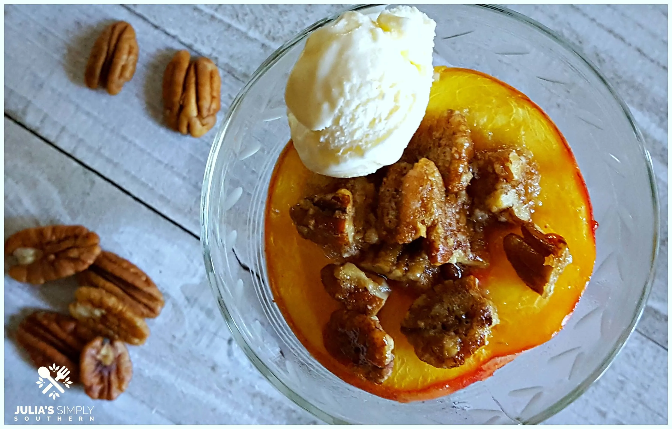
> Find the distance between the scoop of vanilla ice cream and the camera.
around 0.164 meters
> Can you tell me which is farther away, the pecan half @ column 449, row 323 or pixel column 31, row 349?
pixel column 31, row 349
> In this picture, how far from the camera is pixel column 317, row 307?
around 0.191 meters
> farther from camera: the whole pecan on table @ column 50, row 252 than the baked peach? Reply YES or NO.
YES
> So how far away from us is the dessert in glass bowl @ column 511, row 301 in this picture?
around 0.184 meters
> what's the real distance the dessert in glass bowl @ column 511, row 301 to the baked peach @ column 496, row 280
around 0.006 meters
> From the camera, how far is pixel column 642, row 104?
around 0.226 meters
